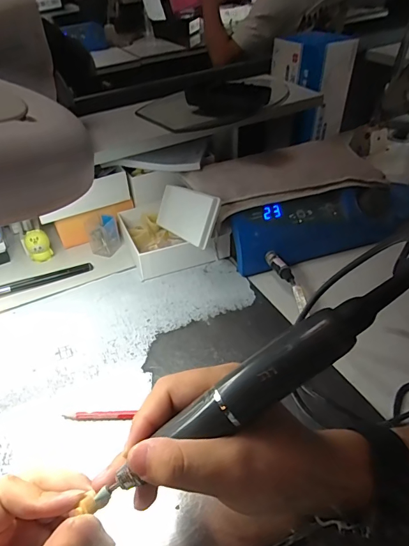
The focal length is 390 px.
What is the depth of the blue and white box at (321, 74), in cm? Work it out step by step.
Opposite edges: (314, 30), (314, 140)
Real size ≈ 18.0 cm
Size in pixels = 140 - 30 = 110 px
Distance = focal length × real size / size in pixels = 390 × 18.0 / 110 = 63.8 cm
